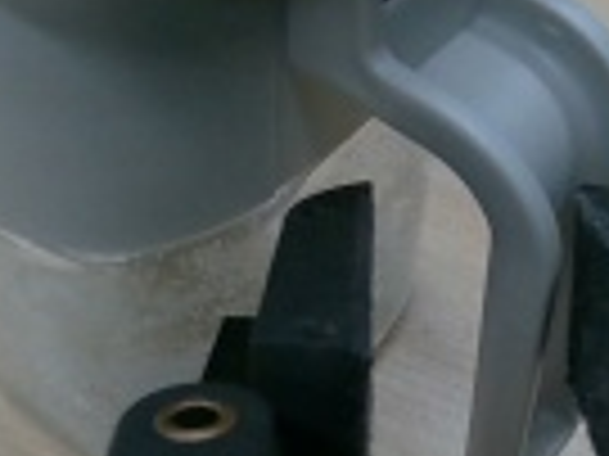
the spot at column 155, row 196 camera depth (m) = 0.091
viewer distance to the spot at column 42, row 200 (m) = 0.111
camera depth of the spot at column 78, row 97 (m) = 0.099
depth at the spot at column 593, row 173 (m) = 0.105
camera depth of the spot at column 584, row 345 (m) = 0.096
